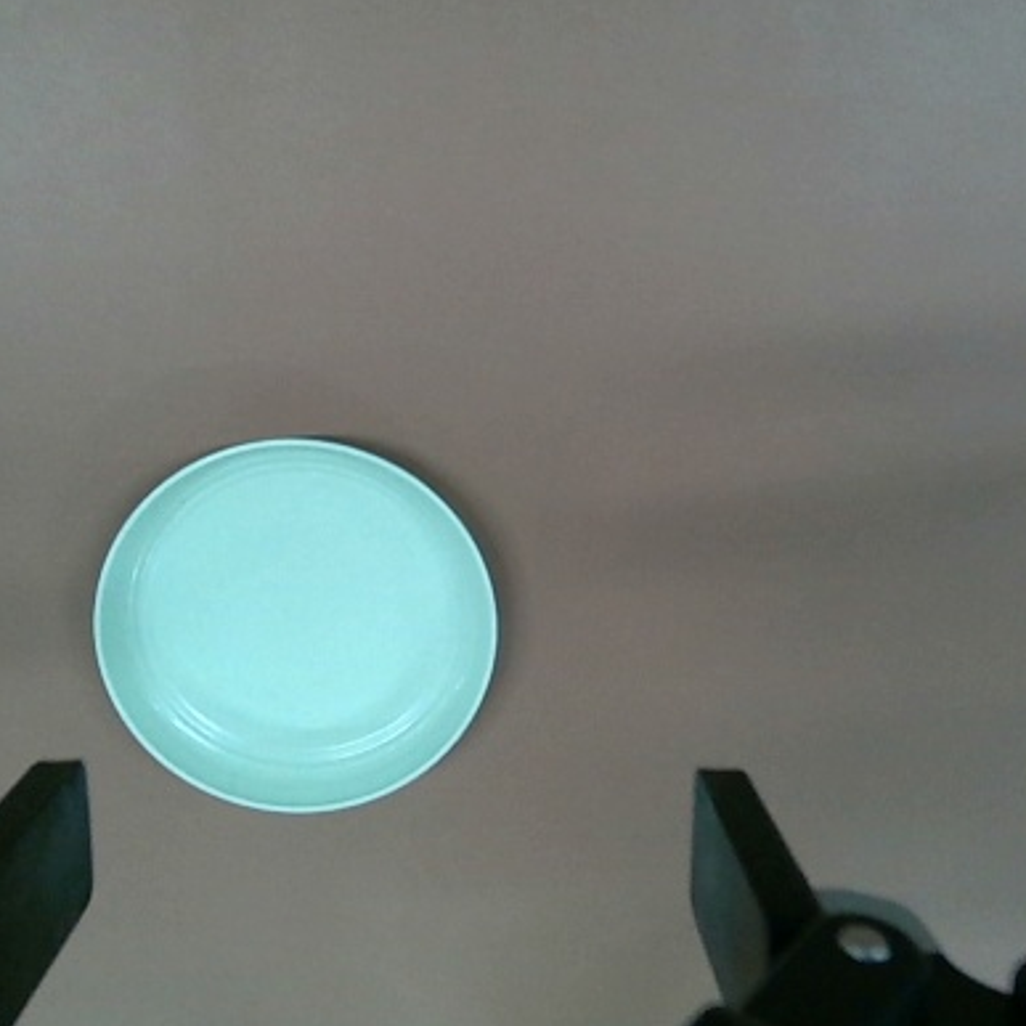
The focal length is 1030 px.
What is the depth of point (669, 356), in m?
0.509
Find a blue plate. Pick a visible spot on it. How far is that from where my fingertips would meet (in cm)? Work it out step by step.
Where the fingertips would meet: pixel (400, 791), depth ≈ 16.4 cm
Blue plate: pixel (292, 597), depth ≈ 52.7 cm
Forward = object depth - fingertip depth = 52.7 - 16.4 = 36.3 cm
Right of the fingertips ≈ -7.9 cm
Down from the fingertips ≈ 3.3 cm
Distance = √(forward² + right² + down²) = √(36.3² + (-7.9)² + 3.3²) = 37.3 cm
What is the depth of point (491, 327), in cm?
50.3
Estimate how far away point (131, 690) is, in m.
0.520
